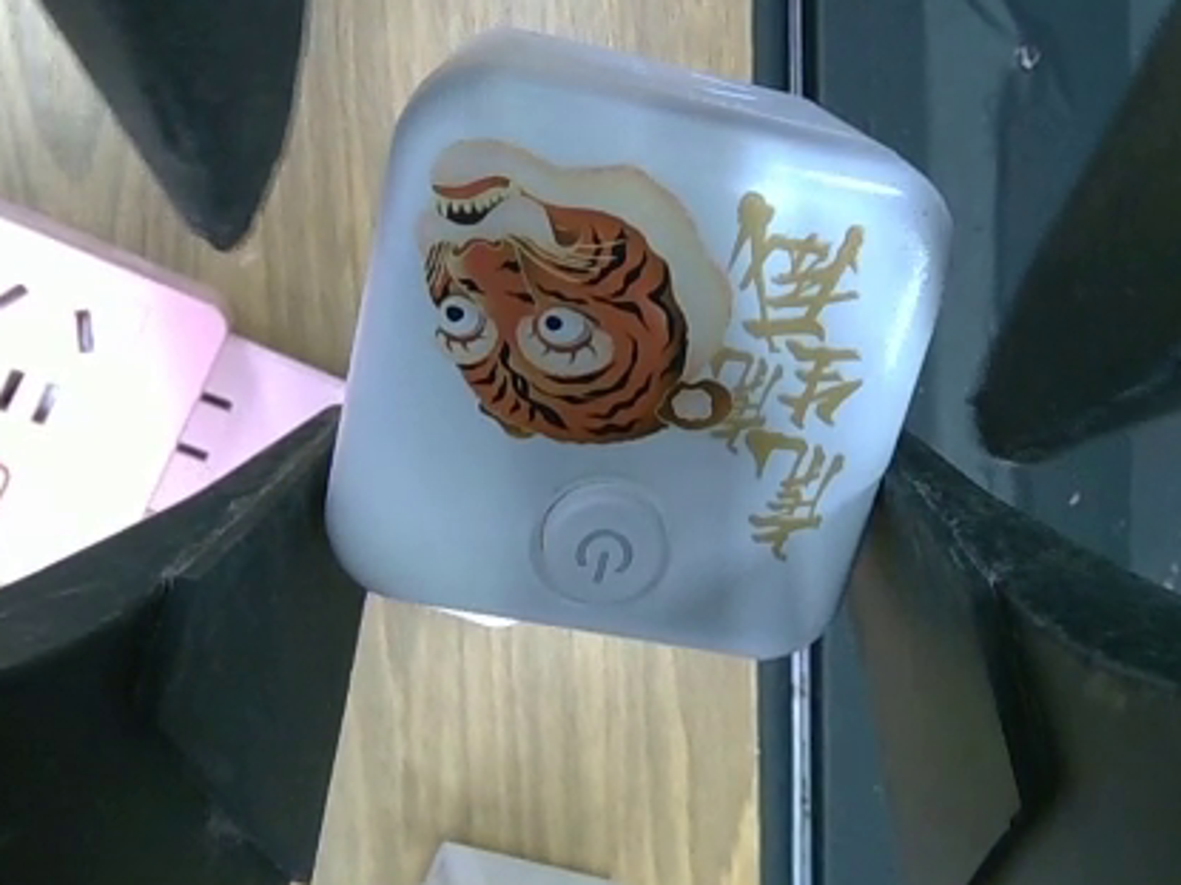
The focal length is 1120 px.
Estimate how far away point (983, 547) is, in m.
0.09
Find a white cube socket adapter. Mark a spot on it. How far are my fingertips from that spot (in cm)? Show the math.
Where the fingertips would meet: pixel (610, 422), depth ≈ 14.9 cm
White cube socket adapter: pixel (650, 305), depth ≈ 10.8 cm
Ahead = object depth - fingertip depth = 10.8 - 14.9 = -4.1 cm
Right of the fingertips ≈ 0.5 cm
Down from the fingertips ≈ -1.6 cm
Total distance = √(ahead² + right² + down²) = √((-4.1)² + 0.5² + (-1.6)²) = 4.4 cm
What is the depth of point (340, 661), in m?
0.12
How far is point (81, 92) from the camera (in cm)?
27.2
